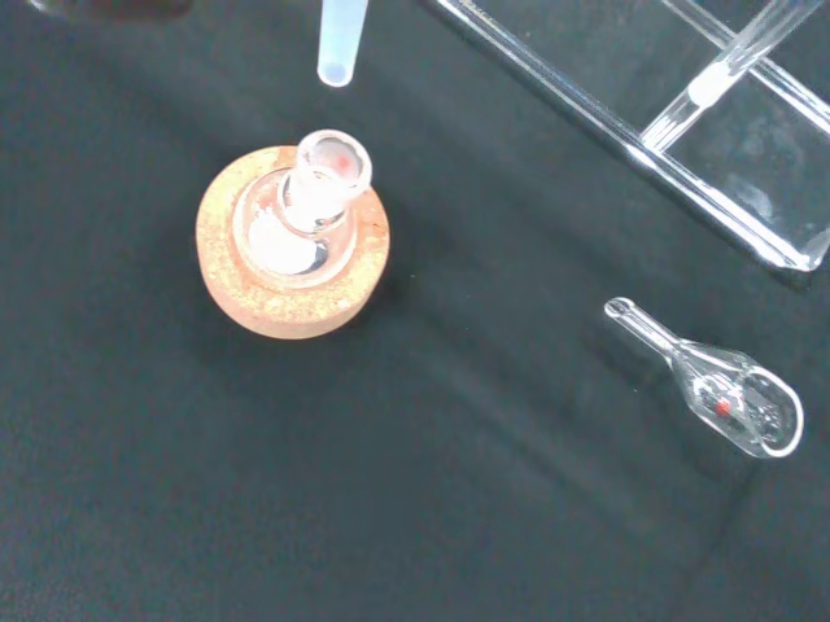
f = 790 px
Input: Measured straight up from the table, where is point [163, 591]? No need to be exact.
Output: 0 inches
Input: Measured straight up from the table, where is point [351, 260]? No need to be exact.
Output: 1 inch
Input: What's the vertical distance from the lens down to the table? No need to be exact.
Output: 13 inches
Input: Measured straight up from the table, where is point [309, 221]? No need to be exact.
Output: 2 inches
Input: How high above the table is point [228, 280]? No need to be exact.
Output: 1 inch
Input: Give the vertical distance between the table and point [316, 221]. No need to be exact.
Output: 2 inches
